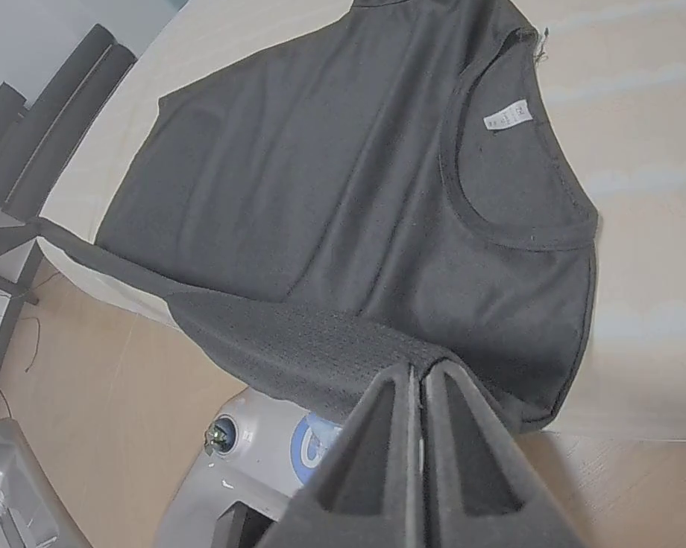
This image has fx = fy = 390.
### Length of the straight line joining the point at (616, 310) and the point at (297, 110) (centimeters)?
They're about 33.0 centimeters apart.

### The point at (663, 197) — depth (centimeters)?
It's 15.6 centimeters away.

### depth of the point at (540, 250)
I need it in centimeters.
The camera is 18.7 centimeters from the point at (540, 250).

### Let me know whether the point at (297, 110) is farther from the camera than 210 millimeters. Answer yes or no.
Yes

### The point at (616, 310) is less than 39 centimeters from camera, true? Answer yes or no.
Yes

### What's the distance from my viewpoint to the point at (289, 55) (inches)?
It's 16.8 inches away.

